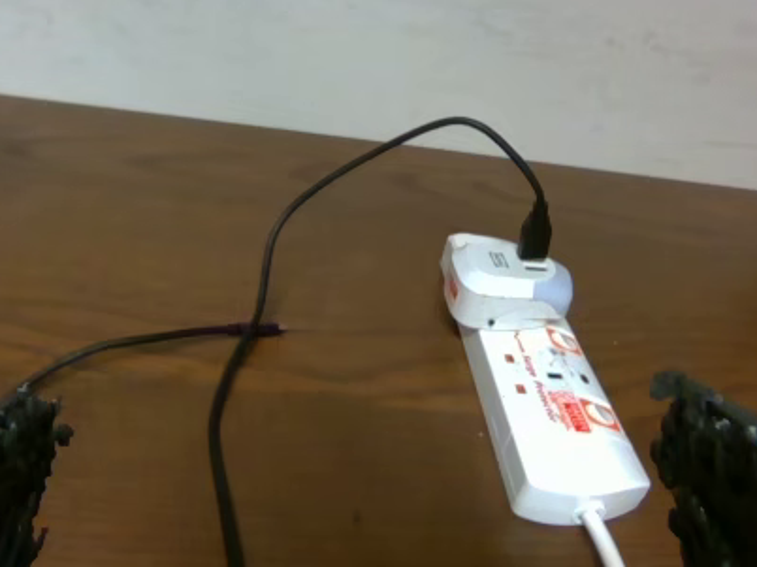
If the crossing were turned to face the white socket, would it be facing to the left or right in the photo? Right
If one arm comes in from the left edge of the photo and another from the right, which arm is nearer to the white socket, left or right? Right
In the camera image, with column numbers increasing rightward, does the crossing have a smaller or larger column number than the gripper? Smaller
